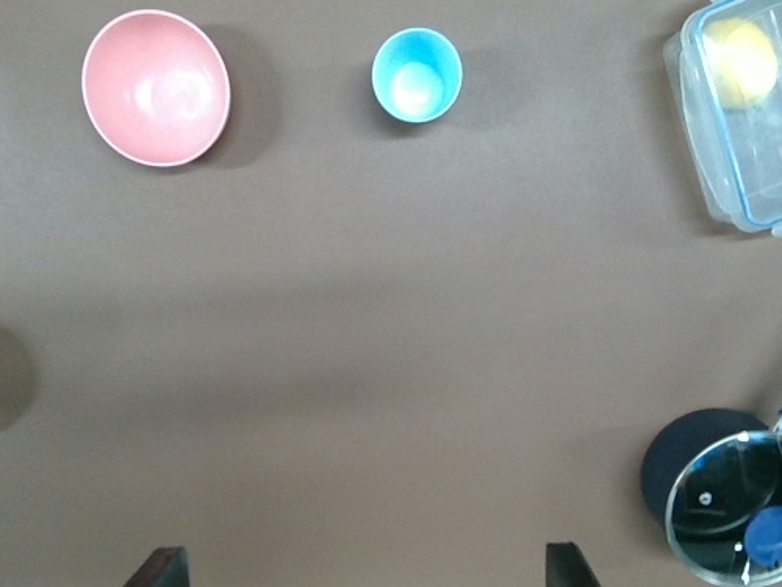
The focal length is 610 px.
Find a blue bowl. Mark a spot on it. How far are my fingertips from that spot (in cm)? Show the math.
Where the fingertips would meet: pixel (370, 551), depth ≈ 16.4 cm
Blue bowl: pixel (418, 66), depth ≈ 57.9 cm
Forward = object depth - fingertip depth = 57.9 - 16.4 = 41.5 cm
Right of the fingertips ≈ 1.8 cm
Down from the fingertips ≈ -31.4 cm
Total distance = √(forward² + right² + down²) = √(41.5² + 1.8² + (-31.4)²) = 52.1 cm
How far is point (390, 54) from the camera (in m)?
0.551
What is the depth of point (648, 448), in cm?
67.6
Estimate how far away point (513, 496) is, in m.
0.691
